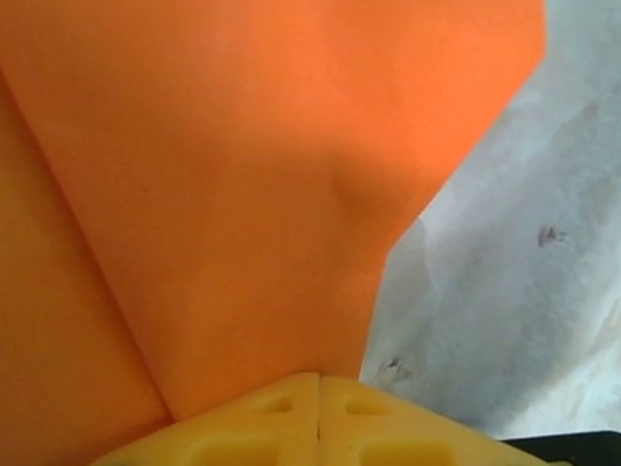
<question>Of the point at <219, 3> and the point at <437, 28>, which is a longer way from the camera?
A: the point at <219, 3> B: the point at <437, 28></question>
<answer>B</answer>
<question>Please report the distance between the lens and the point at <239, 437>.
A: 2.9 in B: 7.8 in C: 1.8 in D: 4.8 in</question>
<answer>A</answer>
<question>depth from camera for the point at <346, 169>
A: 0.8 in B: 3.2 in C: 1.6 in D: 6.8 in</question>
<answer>B</answer>
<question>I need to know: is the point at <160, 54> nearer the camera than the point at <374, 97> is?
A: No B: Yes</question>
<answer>B</answer>
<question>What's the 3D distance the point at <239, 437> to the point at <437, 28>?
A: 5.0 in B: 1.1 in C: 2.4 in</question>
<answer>C</answer>
